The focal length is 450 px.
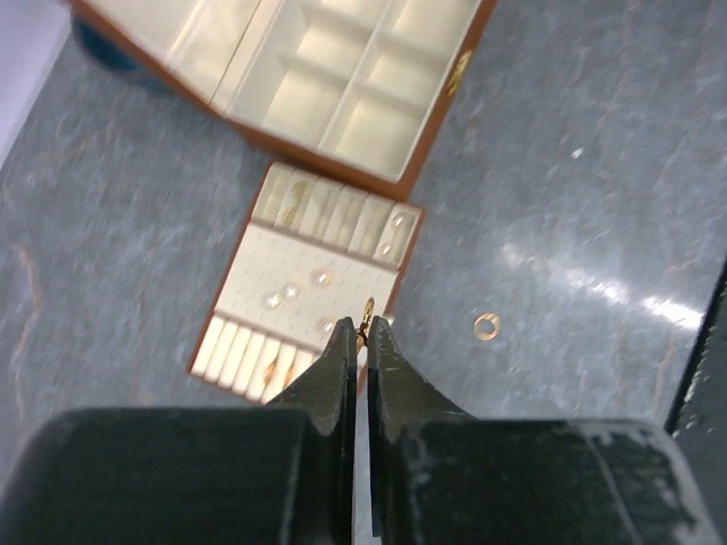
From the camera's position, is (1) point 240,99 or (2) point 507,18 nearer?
(1) point 240,99

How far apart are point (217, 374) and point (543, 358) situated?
291 mm

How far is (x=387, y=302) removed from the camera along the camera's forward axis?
15.45 inches

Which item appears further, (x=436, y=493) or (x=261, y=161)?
(x=261, y=161)

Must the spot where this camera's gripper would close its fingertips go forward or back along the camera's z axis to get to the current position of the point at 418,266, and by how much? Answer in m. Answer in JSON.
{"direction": "forward", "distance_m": 0.265}

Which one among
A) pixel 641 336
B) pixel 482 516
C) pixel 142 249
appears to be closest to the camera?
pixel 482 516

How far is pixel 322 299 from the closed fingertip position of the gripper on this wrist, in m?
0.251

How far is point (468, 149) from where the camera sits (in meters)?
0.423

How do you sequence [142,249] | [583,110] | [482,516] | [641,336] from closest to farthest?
[482,516], [641,336], [583,110], [142,249]

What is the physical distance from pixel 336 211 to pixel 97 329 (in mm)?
270

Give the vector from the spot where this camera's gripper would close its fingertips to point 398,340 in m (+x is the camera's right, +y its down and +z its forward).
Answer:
(0.027, 0.042, 0.258)

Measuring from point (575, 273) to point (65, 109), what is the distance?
1.805 ft

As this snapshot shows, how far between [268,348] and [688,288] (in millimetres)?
373

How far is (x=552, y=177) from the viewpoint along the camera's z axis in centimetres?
41.1

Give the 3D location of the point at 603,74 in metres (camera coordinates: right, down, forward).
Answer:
(0.221, -0.189, 0.418)

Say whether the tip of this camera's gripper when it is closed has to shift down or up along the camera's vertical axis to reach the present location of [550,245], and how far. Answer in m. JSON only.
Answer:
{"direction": "up", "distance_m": 0.044}

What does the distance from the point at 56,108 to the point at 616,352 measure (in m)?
0.616

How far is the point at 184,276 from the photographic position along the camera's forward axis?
0.439 m

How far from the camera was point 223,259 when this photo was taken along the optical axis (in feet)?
1.434

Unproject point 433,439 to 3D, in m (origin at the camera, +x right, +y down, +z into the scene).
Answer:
(0.005, 0.012, 0.033)

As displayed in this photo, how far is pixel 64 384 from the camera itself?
439 millimetres

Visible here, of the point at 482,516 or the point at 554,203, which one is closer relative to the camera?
the point at 482,516

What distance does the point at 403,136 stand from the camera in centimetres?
42.5

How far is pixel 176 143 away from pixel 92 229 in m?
0.124

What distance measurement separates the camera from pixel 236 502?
31 millimetres

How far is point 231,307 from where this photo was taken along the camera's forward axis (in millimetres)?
406

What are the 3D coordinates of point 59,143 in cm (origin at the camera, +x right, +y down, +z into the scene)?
(-33.4, -14.0, 47.4)
